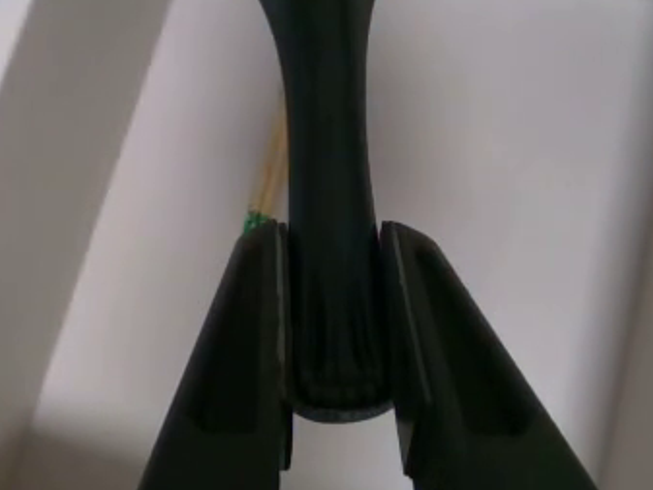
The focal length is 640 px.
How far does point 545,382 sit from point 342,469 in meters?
0.130

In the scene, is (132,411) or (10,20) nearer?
(10,20)

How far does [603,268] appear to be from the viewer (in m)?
0.393

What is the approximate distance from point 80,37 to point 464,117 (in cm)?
23.3

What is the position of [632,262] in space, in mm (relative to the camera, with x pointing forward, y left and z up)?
(382, -179, -10)

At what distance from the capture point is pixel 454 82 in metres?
0.413

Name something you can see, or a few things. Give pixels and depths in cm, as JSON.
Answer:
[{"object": "black utensil", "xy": [322, 88], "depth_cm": 14.4}]

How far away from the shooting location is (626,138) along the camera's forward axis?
40.7 centimetres

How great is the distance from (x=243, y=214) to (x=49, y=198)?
0.120 meters

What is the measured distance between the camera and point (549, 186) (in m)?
0.404

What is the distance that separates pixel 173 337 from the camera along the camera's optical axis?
38.4cm

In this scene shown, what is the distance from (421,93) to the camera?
1.350ft

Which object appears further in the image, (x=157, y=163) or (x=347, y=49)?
(x=157, y=163)

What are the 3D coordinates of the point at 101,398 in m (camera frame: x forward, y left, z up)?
(0.375, 0.136, -0.093)

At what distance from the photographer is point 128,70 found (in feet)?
1.248

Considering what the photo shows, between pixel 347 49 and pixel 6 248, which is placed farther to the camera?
pixel 6 248

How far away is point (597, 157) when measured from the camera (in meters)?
0.407

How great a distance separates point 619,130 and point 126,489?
1.227ft
